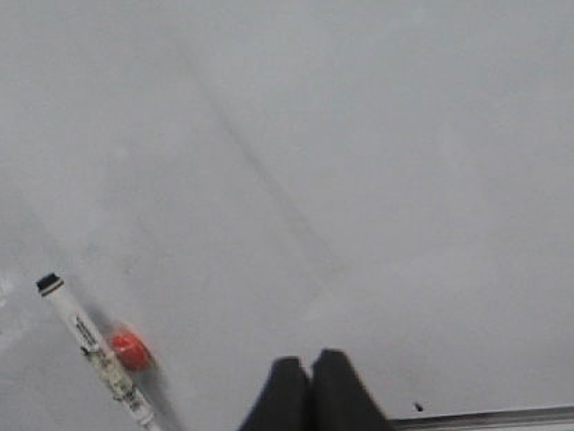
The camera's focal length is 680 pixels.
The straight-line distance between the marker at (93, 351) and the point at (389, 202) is 23.7 centimetres.
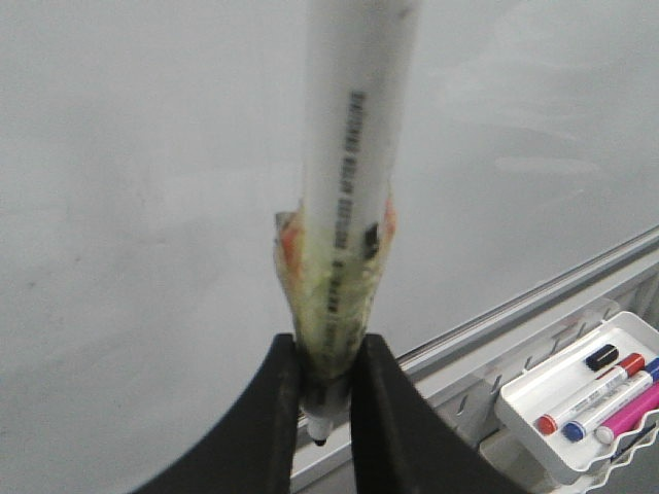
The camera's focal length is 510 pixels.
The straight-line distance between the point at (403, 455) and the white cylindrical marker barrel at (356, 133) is 4.4 centimetres.
